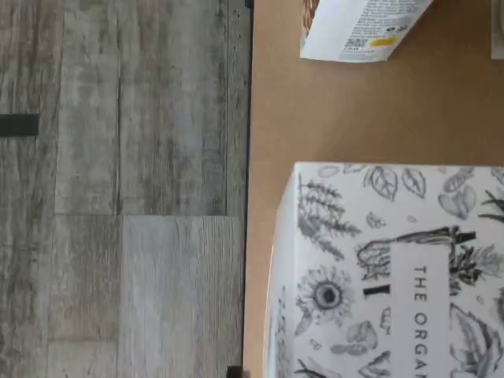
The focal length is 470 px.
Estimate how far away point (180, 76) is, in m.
0.391
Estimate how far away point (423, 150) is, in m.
0.313
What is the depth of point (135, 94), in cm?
38.8
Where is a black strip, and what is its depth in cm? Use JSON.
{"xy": [14, 125], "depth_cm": 38.3}
